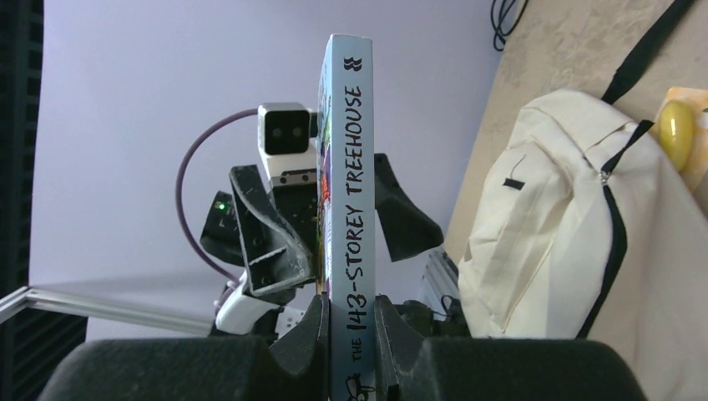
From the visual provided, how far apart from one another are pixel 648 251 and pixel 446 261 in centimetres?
56.1

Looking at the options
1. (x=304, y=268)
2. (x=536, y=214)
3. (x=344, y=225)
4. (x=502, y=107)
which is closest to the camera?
(x=344, y=225)

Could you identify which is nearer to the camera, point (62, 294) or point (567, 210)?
point (567, 210)

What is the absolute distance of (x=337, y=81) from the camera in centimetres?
13.8

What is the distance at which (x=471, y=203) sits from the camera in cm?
75.0

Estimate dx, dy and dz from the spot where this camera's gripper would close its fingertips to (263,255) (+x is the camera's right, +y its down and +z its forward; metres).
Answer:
(-0.072, 0.002, 0.129)

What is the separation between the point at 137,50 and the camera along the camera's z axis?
718 mm

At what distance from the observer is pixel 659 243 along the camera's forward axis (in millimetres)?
285

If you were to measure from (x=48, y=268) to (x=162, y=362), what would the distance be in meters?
1.055

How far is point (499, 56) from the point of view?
2.538 ft

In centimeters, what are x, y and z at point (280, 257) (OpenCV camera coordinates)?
(-5.7, 3.7, 25.8)

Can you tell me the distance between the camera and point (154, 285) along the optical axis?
845 millimetres

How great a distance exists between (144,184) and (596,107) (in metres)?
0.831

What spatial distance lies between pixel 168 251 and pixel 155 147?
0.238m

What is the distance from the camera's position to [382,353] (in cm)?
8.2

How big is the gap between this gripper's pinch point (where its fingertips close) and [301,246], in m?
0.084

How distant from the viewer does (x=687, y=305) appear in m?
0.278

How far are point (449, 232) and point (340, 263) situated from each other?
2.422 ft

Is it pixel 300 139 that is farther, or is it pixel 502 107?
pixel 502 107

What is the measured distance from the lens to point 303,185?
324 mm

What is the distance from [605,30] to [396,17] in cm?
40.7

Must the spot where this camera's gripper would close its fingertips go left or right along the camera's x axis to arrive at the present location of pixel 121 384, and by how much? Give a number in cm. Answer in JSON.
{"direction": "left", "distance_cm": 1.8}

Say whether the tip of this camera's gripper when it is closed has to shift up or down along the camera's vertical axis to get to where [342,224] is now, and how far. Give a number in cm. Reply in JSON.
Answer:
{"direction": "up", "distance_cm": 2.9}

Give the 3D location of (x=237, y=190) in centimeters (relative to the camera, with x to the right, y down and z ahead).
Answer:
(-9.3, -1.1, 27.3)

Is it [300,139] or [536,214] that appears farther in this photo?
[536,214]

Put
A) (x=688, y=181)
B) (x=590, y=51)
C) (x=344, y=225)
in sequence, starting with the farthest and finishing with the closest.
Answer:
(x=590, y=51) → (x=688, y=181) → (x=344, y=225)

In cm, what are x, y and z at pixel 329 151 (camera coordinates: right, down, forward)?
(-1.2, -2.1, 14.1)
